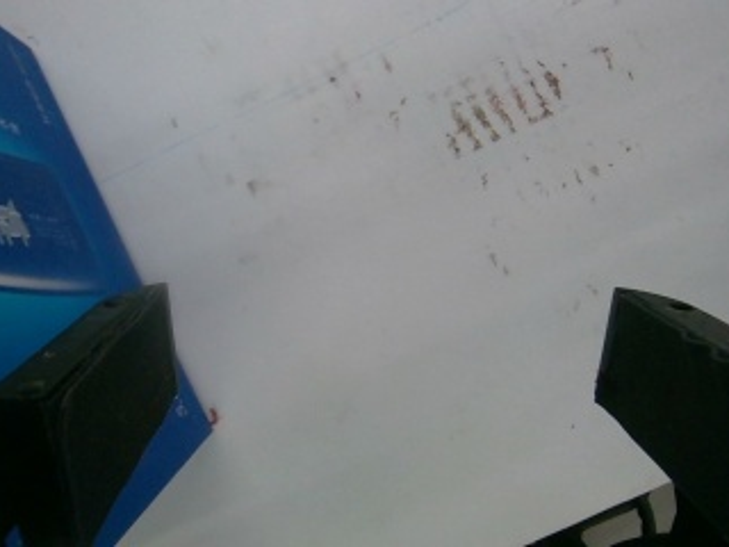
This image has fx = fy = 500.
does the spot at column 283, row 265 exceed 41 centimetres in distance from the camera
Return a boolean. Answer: false
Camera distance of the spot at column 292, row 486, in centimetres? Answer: 28.8
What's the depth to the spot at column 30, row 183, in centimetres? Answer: 20.7
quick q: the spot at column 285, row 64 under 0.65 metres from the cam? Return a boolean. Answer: true
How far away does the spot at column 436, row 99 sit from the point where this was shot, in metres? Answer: 0.284
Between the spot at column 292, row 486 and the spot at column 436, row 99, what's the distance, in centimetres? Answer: 23.9
